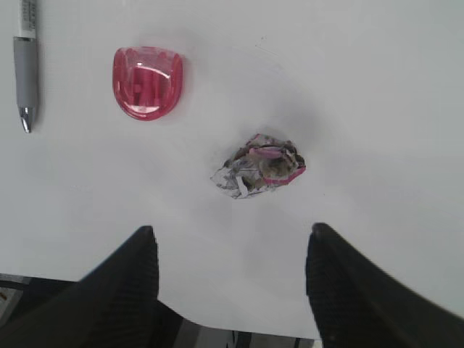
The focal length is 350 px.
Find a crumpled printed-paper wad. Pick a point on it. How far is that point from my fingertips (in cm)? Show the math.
Where the fingertips would meet: pixel (229, 234), depth ~ 12.1 cm
Crumpled printed-paper wad: pixel (259, 165), depth ~ 19.8 cm
Ahead = object depth - fingertip depth = 19.8 - 12.1 = 7.7 cm
Right of the fingertips ~ 1.6 cm
Down from the fingertips ~ -2.2 cm
Distance = sqrt(ahead**2 + right**2 + down**2) = sqrt(7.7**2 + 1.6**2 + (-2.2)**2) = 8.2 cm
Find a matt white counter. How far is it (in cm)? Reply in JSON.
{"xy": [377, 87], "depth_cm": 20.5}
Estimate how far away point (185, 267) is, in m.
0.24
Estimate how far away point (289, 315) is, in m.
0.24
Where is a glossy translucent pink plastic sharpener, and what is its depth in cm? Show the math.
Position in the image: (146, 81)
Opposite edges: (148, 46), (148, 120)
Apparent size = 120 - 46 = 74 px
True size ~ 4.1 cm
Depth = focal length * true size / apparent size = 350 * 4.1 / 74 = 19.4 cm
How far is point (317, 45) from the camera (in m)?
0.20
